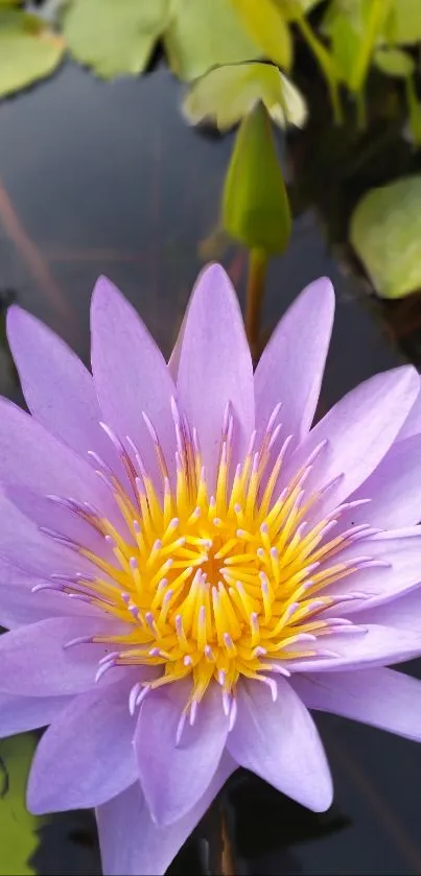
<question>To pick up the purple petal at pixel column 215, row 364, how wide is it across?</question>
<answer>1.6 cm.</answer>
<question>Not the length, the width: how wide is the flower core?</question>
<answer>6.6 cm.</answer>
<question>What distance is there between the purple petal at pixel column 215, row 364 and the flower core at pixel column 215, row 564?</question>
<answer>4.4 cm.</answer>
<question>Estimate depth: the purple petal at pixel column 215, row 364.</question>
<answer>28.2 cm.</answer>
